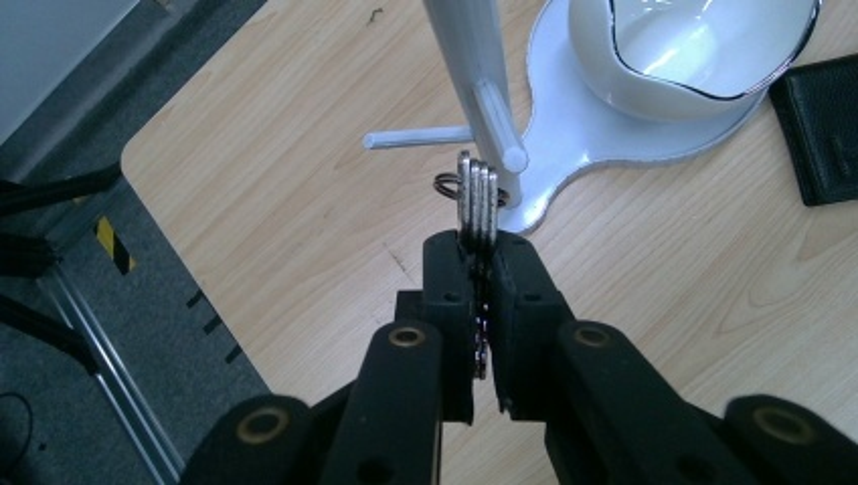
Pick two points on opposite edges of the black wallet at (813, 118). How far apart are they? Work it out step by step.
Real size ≈ 9.2 cm
Endpoints: (813, 65), (813, 205)
Apparent size = 205 − 65 = 140 px
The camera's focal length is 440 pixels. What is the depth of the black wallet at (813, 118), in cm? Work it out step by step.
Depth = focal length × real size / apparent size = 440 × 9.2 / 140 = 28.9 cm
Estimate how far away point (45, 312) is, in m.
1.20
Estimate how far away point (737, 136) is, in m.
0.30
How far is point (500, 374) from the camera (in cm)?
8.4
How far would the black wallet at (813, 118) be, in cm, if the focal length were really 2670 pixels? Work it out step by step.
Depth = focal length × real size / apparent size = 2670 × 9.2 / 140 = 175.5 cm
